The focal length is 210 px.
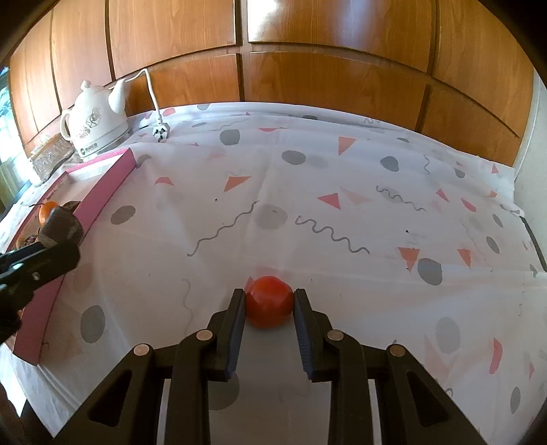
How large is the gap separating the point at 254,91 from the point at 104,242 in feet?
1.282

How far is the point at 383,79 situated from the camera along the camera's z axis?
277 mm

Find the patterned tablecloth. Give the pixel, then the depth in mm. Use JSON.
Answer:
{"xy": [308, 192], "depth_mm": 210}

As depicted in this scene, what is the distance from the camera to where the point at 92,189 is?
0.168m

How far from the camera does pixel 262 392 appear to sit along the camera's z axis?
0.301ft

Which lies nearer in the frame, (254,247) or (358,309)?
(358,309)

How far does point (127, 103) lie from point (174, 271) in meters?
0.561

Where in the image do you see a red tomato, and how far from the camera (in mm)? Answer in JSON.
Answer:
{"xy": [269, 301], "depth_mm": 110}

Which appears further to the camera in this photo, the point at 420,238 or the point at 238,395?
the point at 420,238

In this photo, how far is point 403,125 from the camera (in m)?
0.331

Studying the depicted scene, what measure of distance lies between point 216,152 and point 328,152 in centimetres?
15.2

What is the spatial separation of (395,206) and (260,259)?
159 mm

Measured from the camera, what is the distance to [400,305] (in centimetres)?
12.5

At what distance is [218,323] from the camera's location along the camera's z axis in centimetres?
8.9

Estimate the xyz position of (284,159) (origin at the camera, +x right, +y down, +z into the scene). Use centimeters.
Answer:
(2.0, -10.0, 25.2)

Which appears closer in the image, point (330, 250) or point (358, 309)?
point (358, 309)

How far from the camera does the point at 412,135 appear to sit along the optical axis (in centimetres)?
31.9

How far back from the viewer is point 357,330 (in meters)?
0.116

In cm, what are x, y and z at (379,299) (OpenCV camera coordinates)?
(7.9, 4.4, 13.0)
